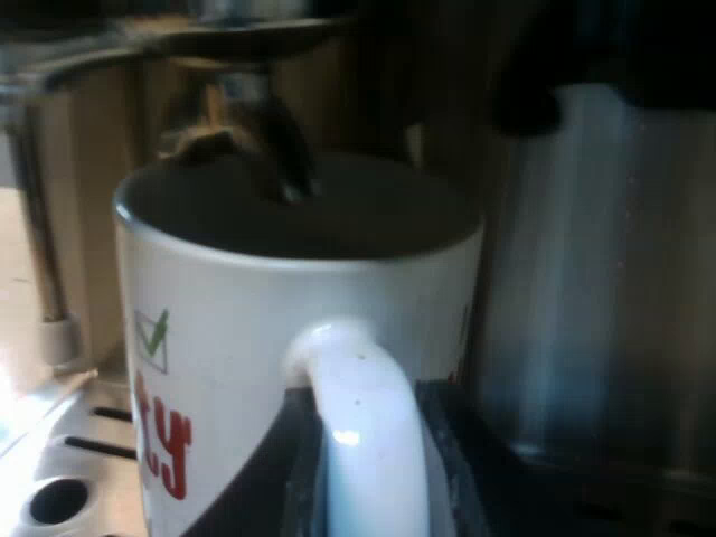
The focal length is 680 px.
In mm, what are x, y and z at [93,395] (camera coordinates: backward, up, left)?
(-242, -40, 96)

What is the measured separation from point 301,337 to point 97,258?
128 millimetres

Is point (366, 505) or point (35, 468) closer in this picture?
point (366, 505)

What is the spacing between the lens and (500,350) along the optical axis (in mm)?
206

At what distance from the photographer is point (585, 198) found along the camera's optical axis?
17.9 centimetres

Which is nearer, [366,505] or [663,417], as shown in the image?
[366,505]

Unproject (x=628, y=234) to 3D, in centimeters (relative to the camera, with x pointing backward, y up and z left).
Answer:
(-18.0, 1.2, -6.8)

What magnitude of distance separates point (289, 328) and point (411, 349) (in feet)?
0.091

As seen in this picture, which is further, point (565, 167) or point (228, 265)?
point (565, 167)

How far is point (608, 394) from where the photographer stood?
201mm

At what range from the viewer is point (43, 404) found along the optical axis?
0.239m

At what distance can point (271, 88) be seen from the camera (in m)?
0.140

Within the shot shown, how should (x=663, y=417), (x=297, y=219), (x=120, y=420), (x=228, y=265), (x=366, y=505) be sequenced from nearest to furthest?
1. (x=366, y=505)
2. (x=228, y=265)
3. (x=297, y=219)
4. (x=663, y=417)
5. (x=120, y=420)

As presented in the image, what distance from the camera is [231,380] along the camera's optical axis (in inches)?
5.05

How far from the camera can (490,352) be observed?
207mm

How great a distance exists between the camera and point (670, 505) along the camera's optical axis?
197 mm

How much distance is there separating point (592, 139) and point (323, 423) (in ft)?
0.374

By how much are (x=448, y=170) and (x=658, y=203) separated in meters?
0.054

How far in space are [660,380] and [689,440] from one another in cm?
2.2

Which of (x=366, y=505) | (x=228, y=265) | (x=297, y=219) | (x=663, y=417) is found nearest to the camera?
(x=366, y=505)

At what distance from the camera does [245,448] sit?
0.442 feet

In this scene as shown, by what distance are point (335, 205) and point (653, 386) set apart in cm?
11.1

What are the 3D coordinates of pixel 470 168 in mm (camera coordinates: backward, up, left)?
(-186, 31, -28)
